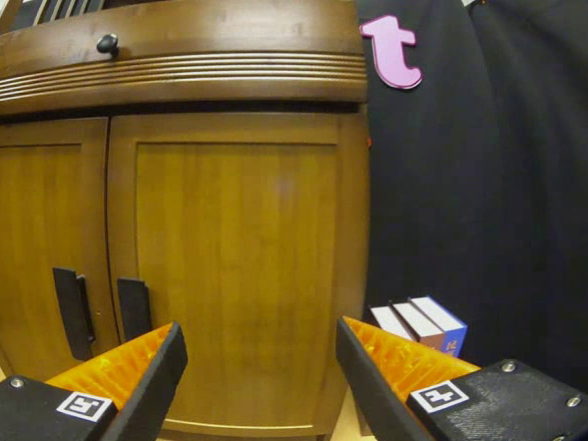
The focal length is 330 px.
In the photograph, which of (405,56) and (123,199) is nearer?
(123,199)

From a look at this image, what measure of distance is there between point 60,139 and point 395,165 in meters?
0.855

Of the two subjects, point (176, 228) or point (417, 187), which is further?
point (417, 187)

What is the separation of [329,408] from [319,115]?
44.1cm

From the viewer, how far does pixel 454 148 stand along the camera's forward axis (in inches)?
36.35

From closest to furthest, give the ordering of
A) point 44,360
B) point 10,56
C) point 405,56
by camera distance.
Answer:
point 10,56, point 44,360, point 405,56

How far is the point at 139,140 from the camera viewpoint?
312mm

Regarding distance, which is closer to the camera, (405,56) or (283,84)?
(283,84)

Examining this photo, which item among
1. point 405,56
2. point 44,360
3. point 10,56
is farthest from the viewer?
point 405,56

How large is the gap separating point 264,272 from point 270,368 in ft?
0.495

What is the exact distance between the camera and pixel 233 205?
334 mm

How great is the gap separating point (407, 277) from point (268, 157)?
77.4 centimetres

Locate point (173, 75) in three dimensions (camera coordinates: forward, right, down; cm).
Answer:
(28.5, -12.4, -17.1)

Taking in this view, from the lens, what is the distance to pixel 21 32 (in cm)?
24.4

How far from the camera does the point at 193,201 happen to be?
330 mm

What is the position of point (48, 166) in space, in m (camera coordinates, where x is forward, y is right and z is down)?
(0.311, -0.307, -0.067)

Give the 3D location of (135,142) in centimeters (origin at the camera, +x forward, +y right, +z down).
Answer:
(31.3, -17.5, -9.5)

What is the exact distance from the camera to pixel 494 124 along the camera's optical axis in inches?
36.42

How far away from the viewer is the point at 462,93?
92.0 centimetres

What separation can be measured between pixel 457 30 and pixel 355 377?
134.7 cm

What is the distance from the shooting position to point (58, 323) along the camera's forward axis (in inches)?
13.52

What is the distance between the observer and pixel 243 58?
0.292 m

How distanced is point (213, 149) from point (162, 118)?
2.77 inches
